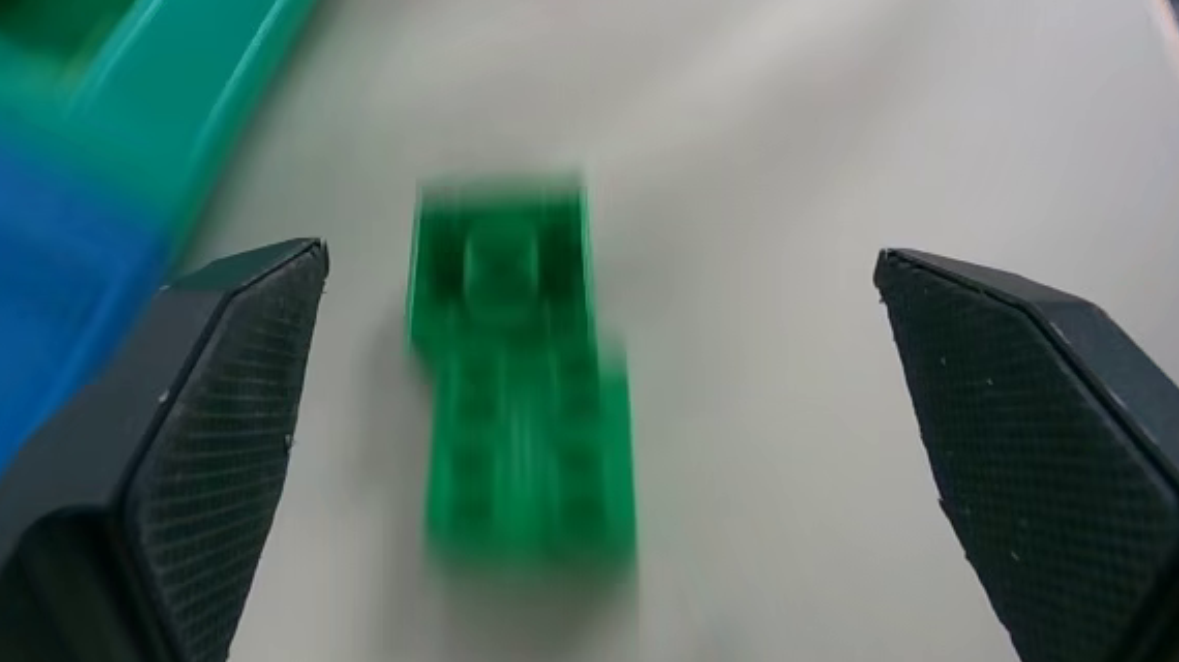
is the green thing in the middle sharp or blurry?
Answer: It's blurry, with its edges smeared.
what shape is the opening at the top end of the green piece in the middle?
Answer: roughly square
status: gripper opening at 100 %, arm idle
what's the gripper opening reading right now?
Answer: 100 %
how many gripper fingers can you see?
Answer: Two gripper fingers are visible.
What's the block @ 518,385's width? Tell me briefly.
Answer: Looks like 3.4 centimeters.
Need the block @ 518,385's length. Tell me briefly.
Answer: 7.2 centimeters.
